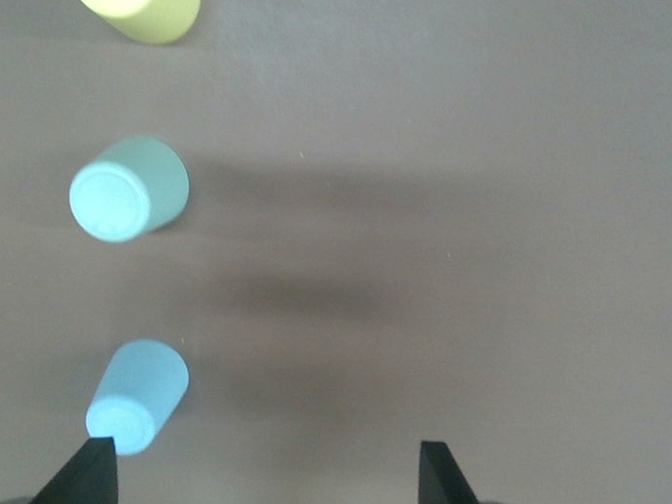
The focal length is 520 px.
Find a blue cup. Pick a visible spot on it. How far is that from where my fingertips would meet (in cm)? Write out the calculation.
Where the fingertips would meet: at (273, 452), depth: about 16.4 cm
Blue cup: at (138, 395), depth: about 41.2 cm
Ahead = object depth - fingertip depth = 41.2 - 16.4 = 24.8 cm
Right of the fingertips: about -12.5 cm
Down from the fingertips: about 4.5 cm
Straight-line distance = sqrt(ahead^2 + right^2 + down^2) = sqrt(24.8^2 + (-12.5)^2 + 4.5^2) = 28.1 cm
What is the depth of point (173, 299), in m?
0.466
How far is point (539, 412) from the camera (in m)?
0.505
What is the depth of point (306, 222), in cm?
44.2
